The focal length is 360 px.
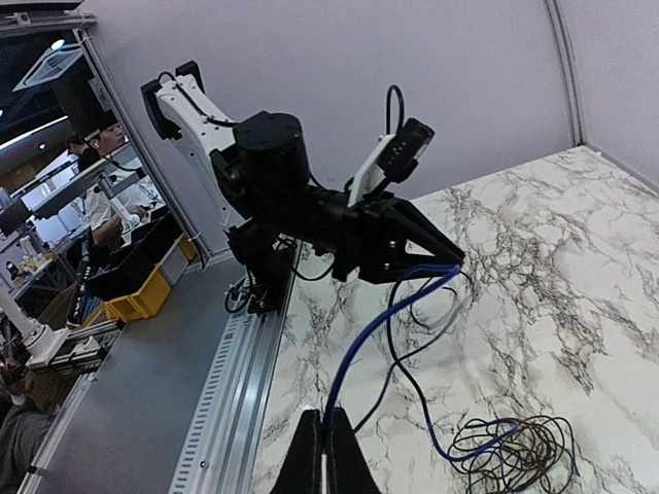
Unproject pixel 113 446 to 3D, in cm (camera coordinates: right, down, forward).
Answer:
(-35.1, 34.2, 46.5)

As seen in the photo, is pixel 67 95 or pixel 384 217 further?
pixel 67 95

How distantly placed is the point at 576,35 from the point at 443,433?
79.8 centimetres

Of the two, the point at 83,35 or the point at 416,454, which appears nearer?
the point at 416,454

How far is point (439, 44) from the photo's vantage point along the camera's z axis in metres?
0.642

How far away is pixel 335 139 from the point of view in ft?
2.527

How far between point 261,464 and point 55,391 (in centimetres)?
292.4

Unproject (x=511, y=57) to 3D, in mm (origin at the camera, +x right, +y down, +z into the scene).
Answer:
(422, -416, 635)

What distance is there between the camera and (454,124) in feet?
2.391

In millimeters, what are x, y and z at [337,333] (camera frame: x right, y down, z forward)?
(24, 130, 509)

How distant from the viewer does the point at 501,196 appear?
627mm

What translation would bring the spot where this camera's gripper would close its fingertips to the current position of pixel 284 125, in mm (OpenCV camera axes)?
(-33, -156, 203)

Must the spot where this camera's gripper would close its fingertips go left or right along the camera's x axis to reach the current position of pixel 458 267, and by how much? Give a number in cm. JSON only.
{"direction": "right", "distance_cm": 12.0}

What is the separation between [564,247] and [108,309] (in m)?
0.992

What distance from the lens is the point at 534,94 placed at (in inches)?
26.36

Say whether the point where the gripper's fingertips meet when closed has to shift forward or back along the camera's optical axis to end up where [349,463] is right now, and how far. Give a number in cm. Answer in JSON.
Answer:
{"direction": "back", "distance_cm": 2.8}

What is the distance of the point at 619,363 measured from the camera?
0.887 feet

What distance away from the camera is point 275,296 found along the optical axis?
65.6 centimetres

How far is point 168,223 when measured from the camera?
922mm

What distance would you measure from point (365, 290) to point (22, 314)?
3.230 feet

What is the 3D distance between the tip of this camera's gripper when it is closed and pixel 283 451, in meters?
0.339

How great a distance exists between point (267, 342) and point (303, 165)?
1.130 ft

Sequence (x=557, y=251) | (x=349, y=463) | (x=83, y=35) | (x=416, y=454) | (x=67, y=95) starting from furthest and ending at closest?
(x=67, y=95), (x=83, y=35), (x=557, y=251), (x=416, y=454), (x=349, y=463)

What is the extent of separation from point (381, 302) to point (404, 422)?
212 millimetres

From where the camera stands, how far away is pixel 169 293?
868 mm

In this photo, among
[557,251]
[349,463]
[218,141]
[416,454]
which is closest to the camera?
[349,463]

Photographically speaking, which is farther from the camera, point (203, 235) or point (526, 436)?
point (203, 235)
